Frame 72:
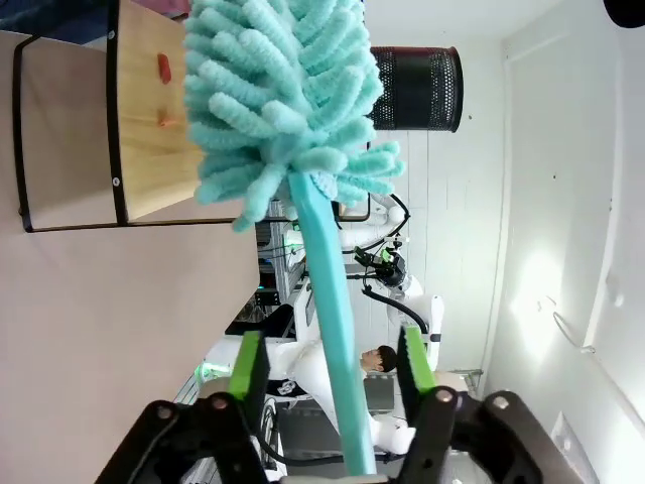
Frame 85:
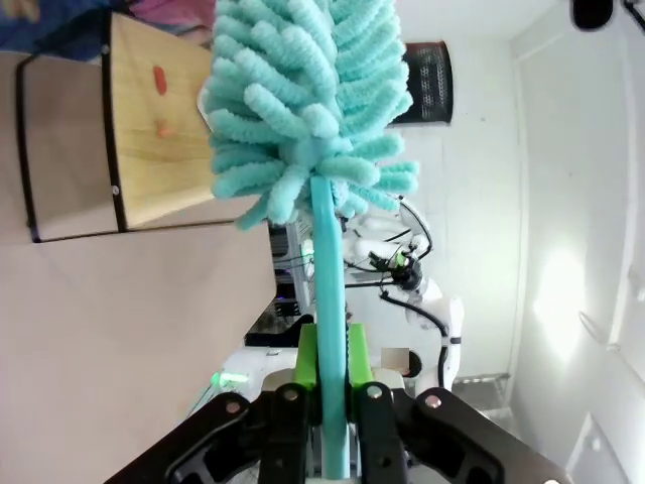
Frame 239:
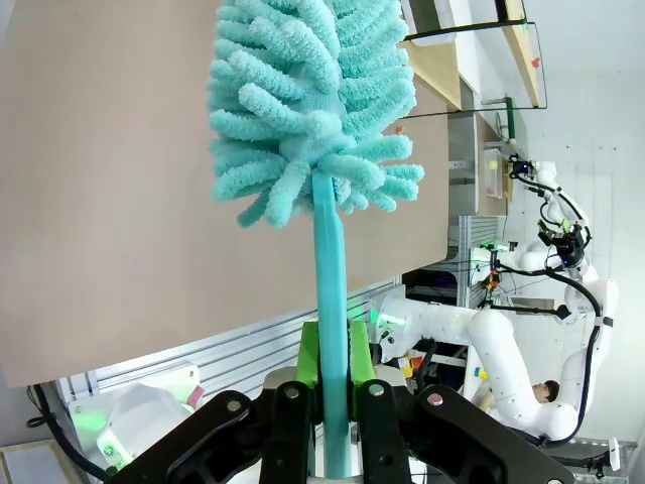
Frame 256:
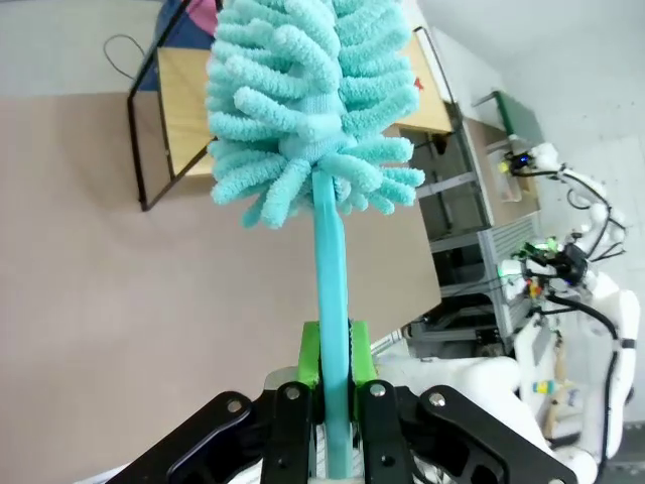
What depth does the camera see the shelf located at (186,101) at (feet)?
1.5 ft

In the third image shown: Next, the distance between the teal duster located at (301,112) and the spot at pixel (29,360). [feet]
1.1 ft

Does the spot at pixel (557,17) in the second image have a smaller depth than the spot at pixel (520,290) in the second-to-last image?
Yes

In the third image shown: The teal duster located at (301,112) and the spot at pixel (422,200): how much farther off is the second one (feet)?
2.9 ft

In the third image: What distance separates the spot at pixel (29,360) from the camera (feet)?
0.8 ft

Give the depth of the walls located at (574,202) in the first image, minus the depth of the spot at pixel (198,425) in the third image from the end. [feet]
7.4 ft

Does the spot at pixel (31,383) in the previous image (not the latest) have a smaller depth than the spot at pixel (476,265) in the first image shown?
Yes

